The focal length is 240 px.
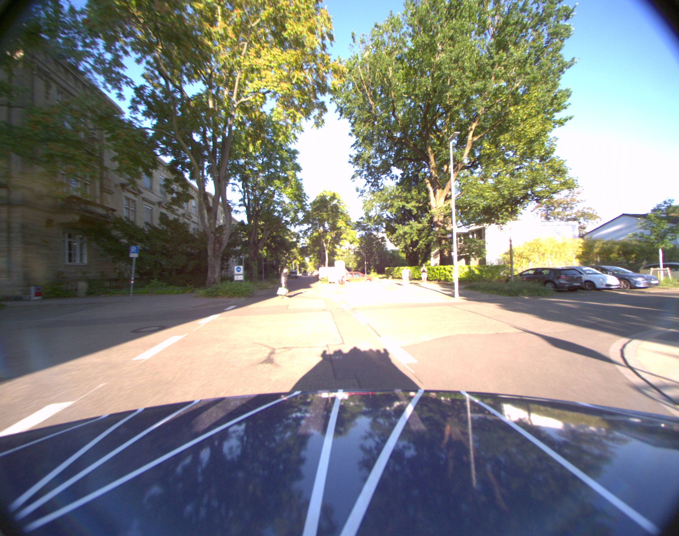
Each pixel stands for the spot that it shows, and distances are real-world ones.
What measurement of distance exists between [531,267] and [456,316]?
17.1 meters

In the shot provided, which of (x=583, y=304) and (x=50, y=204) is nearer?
(x=583, y=304)

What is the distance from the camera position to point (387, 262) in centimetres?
5216

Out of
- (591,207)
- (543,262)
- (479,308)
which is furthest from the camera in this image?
(591,207)

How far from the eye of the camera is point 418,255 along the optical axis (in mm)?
32068

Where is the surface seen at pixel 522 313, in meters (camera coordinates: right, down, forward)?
(6.60, 1.55, 8.65)

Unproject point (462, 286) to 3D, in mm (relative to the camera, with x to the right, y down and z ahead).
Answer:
(9637, 1241, 18876)

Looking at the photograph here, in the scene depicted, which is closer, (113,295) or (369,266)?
(113,295)

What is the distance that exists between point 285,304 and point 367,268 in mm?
47589

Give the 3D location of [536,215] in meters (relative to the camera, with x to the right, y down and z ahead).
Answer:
(38.95, -11.11, 47.50)

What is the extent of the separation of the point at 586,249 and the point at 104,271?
1646 inches

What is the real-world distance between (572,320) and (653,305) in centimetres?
578

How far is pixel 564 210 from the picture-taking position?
153 ft

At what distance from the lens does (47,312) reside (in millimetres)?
11563

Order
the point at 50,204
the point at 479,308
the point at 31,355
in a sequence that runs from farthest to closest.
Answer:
the point at 50,204 > the point at 479,308 > the point at 31,355

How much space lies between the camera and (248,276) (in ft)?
84.8

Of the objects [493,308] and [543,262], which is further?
[543,262]

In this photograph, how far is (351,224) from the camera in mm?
29440

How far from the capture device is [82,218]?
1790 centimetres

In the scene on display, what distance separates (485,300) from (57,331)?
56.7 ft

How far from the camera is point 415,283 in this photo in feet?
79.4

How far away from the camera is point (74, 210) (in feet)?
54.4

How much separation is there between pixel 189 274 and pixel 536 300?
77.7 ft
